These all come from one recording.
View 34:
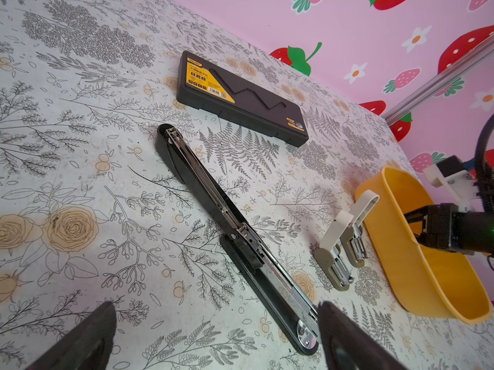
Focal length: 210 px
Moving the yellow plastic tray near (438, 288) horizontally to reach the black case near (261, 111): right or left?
left

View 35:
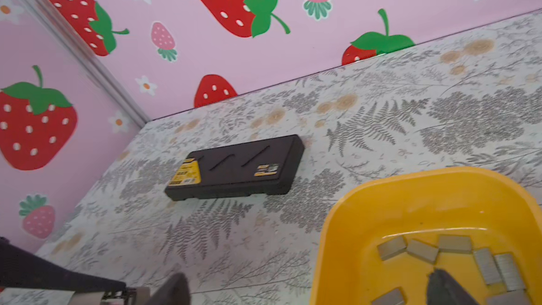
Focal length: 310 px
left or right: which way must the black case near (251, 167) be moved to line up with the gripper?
right

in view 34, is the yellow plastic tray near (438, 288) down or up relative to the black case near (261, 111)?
down

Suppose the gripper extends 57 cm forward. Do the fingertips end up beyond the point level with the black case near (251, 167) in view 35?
Yes

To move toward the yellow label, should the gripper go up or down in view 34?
up

